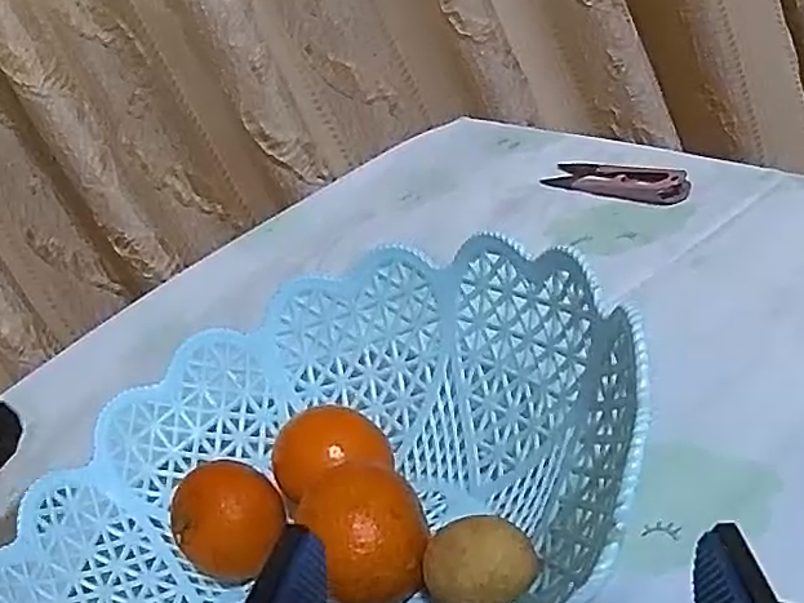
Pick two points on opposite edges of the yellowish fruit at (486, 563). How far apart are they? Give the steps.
True span: about 2.7 cm
Edge pixels: (425, 555), (539, 571)
Span in the image = sqrt((539 - 425)^2 + (571 - 555)^2) = 115 px
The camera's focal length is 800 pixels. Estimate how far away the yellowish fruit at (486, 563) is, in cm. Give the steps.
Depth = focal length * true span / span in the image = 800 * 2.7 / 115 = 18.8 cm
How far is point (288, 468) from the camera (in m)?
0.23
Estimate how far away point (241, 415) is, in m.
0.27
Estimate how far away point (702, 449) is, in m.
0.21
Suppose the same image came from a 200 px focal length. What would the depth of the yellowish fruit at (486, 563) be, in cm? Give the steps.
Depth = focal length * true span / span in the image = 200 * 2.7 / 115 = 4.7 cm
